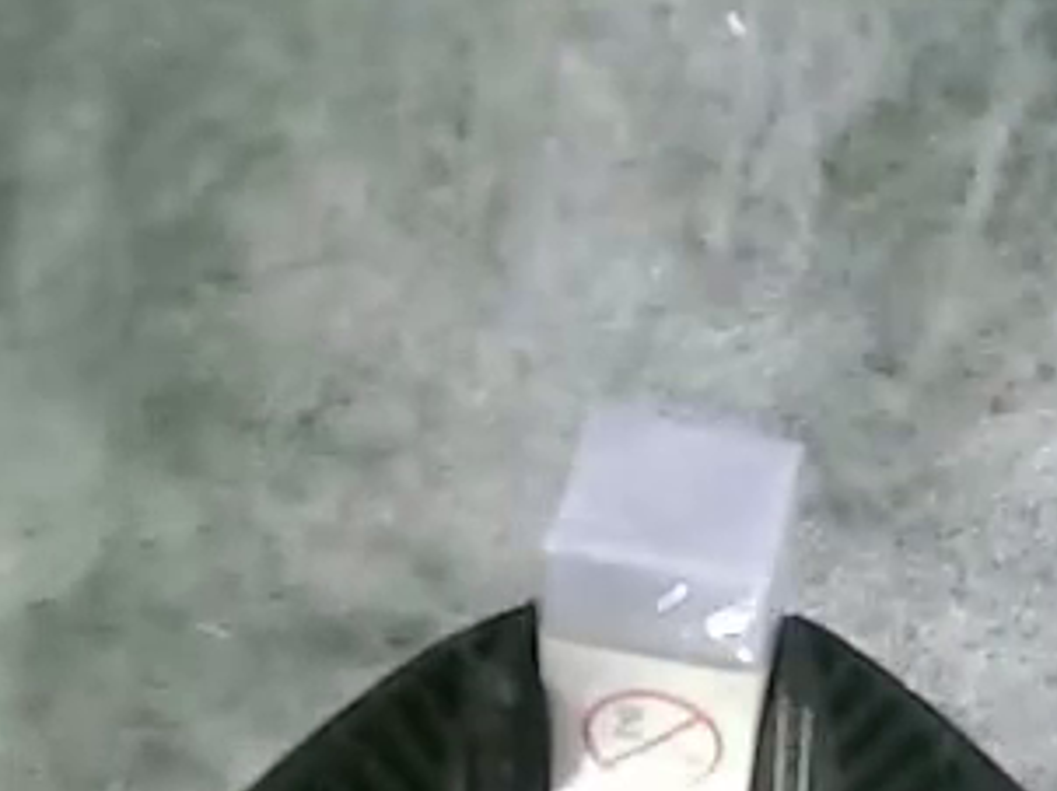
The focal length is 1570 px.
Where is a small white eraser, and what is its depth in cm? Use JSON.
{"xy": [663, 551], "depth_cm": 11.9}
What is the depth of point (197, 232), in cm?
15.4
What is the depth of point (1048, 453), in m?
0.167
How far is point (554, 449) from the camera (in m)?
0.168
